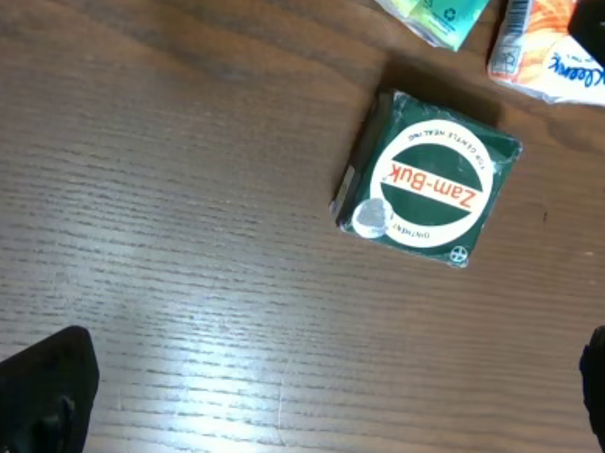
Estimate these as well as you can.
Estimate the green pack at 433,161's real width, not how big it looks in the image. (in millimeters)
64 mm
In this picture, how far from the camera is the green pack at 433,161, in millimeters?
206 mm
